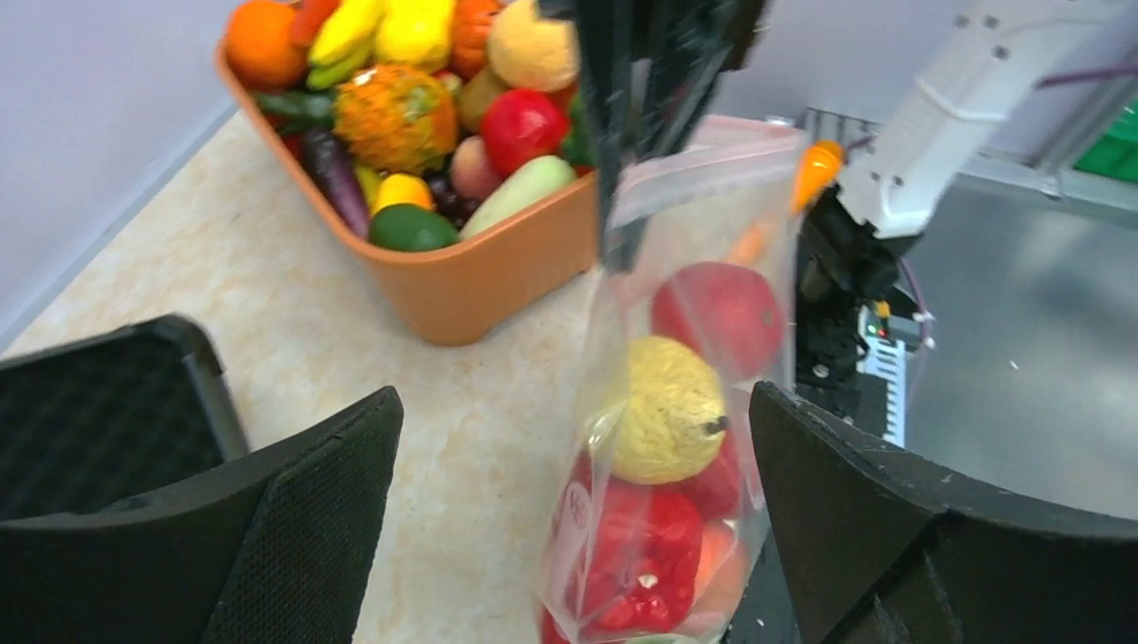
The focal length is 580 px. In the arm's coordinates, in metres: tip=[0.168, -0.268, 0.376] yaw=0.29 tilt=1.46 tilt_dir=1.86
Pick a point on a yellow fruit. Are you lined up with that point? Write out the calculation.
Yellow fruit: at (532, 46)
Spot straight below the gripper: (581, 608)
Gap right in the picture ≈ -0.041 m
Gap up in the picture ≈ 0.404 m
Picture right, in the arm's axes = (cos(yaw), sin(yaw)) = (cos(0.29), sin(0.29)) = (0.958, 0.286)
Picture up, in the arm's axes = (-sin(yaw), cos(yaw)) = (-0.286, 0.958)
Move = gap right × picture right + gap up × picture up = -0.041 × (0.958, 0.286) + 0.404 × (-0.286, 0.958) = (-0.155, 0.375) m
Target = tip + move = (0.168, -0.268) + (-0.155, 0.375) = (0.013, 0.107) m
Length of the move = √((-0.155)² + 0.375²) = 0.406 m
Lined up (within 0.02 m)? 0.406 ≥ 0.02, so no
